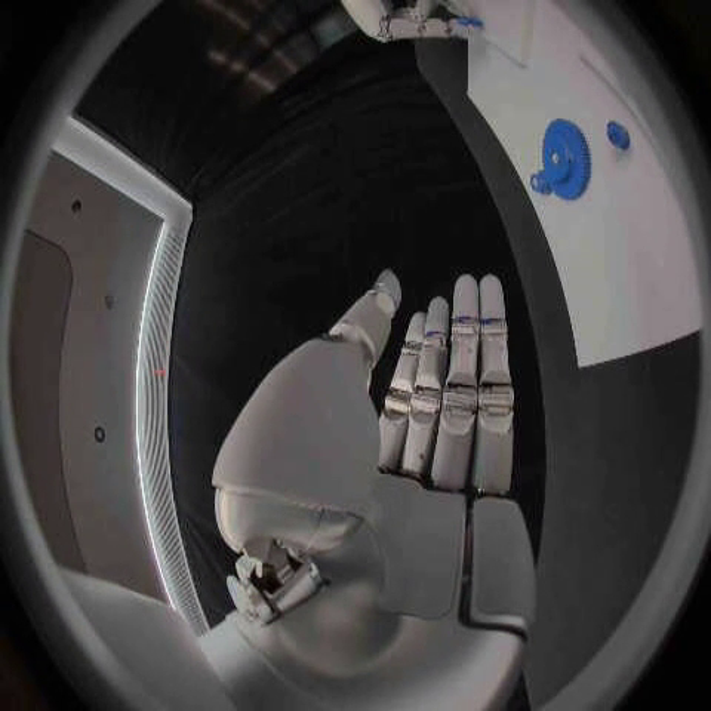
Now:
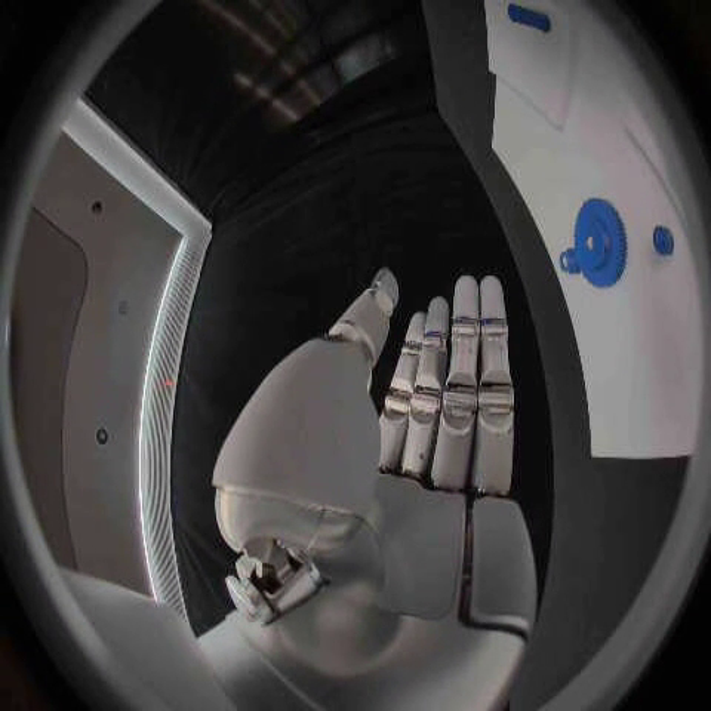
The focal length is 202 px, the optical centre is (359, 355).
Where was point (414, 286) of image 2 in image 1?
[400, 240]
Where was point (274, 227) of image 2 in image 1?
[257, 197]
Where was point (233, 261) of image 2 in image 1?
[217, 237]
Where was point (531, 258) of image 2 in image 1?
[512, 196]
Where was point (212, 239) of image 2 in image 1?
[194, 218]
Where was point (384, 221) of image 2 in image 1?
[368, 180]
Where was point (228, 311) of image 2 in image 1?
[215, 287]
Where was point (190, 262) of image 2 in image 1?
[172, 246]
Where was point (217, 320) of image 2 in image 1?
[204, 298]
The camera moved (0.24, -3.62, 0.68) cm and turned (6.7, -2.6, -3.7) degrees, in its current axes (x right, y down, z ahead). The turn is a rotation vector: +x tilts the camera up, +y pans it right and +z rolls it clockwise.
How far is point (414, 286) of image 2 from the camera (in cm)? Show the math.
Match in image 1: (400, 240)
Lens distortion: too large to triangulate
Depth by eye ≈ 60.5 cm
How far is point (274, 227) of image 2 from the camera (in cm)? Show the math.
Match in image 1: (257, 197)
Lens distortion: too large to triangulate
Depth by eye ≈ 91.3 cm
